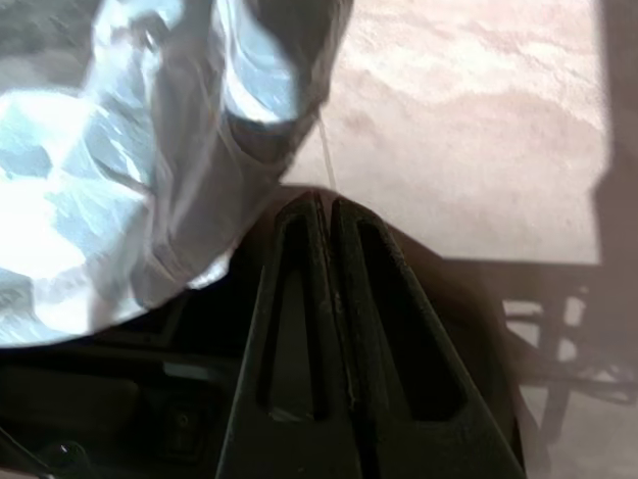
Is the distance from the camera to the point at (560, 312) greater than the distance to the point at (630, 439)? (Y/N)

N.

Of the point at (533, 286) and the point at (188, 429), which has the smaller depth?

The point at (188, 429).

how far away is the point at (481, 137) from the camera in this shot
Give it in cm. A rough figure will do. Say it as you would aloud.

Forty-three centimetres.

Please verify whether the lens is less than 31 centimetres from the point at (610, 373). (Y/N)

N.

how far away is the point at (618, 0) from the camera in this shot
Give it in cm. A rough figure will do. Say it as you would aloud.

Thirty-five centimetres.

